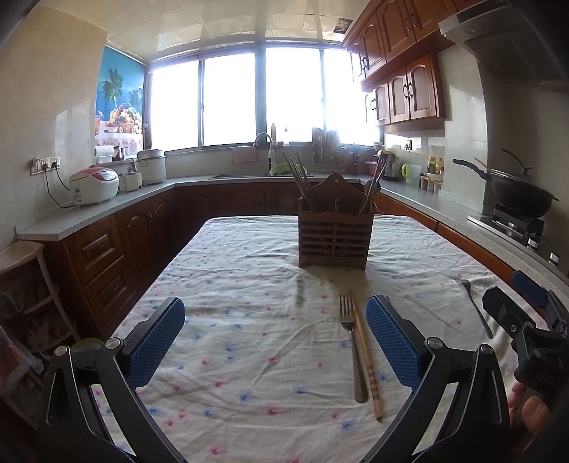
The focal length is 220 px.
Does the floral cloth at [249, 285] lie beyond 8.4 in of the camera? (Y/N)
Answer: Y.
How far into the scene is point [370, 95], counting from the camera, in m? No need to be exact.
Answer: ~1.64 m.
